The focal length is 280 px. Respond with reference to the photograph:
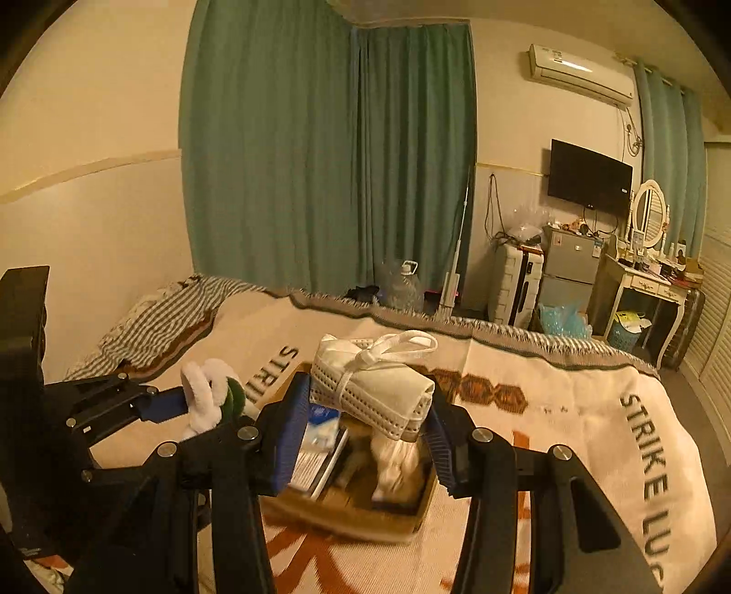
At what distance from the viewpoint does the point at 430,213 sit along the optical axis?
2.066 metres

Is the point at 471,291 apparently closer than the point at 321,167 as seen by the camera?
No

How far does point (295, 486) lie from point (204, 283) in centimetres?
79.9

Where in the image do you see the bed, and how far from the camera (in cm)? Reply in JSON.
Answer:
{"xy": [571, 434], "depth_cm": 33.7}

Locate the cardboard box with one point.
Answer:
(347, 503)

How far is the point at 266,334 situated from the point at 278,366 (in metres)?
0.106

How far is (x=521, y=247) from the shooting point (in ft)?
4.975

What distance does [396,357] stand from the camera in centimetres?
12.1

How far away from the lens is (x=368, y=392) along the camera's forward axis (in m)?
0.112

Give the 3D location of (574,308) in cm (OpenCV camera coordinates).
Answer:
(120.0, 0.8, 129.0)

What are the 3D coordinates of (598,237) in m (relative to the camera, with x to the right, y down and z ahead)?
(1.576, -0.470, 1.365)

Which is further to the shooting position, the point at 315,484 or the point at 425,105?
the point at 425,105

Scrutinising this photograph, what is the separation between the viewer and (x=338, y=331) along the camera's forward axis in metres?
0.620

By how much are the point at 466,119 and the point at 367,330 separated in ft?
6.335

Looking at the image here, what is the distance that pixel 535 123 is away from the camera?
4.645ft

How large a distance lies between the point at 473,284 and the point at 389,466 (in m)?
2.032

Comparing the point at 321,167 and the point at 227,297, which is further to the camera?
the point at 321,167

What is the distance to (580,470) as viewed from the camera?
0.053m

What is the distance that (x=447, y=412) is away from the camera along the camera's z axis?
9.1cm
